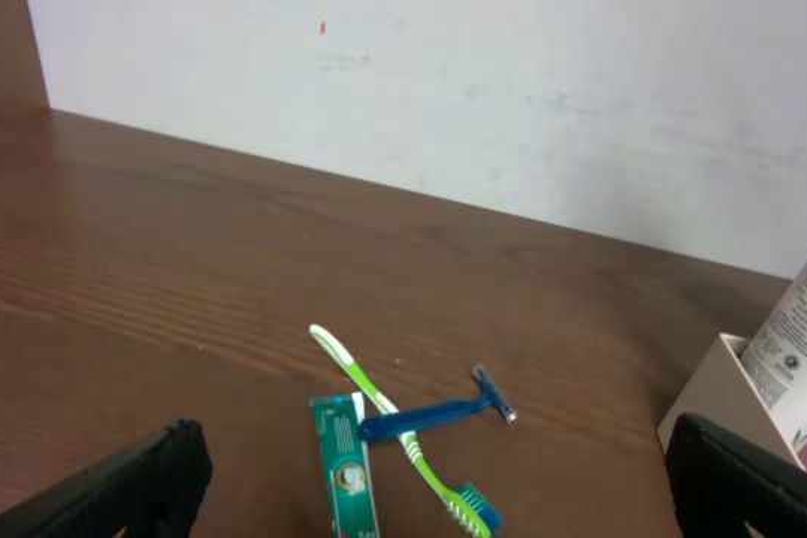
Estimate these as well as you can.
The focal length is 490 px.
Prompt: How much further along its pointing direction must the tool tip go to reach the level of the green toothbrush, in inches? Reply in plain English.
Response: Around 4.3 inches forward.

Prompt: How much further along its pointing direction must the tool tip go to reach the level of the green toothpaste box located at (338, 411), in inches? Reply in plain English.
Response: Around 6.1 inches forward.

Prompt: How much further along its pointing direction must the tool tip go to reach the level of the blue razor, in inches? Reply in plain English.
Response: Around 5.6 inches forward.

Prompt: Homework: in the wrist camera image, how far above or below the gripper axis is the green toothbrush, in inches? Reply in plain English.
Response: You need 6.1 inches down.

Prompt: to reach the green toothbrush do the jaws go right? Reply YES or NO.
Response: YES

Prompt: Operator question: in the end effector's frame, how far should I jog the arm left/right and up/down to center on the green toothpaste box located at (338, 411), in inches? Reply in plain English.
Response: Move the gripper 2.1 inches to the left and 5.2 inches down.

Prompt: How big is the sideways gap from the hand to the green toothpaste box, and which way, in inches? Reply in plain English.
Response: It comes to 2.1 inches to the left.

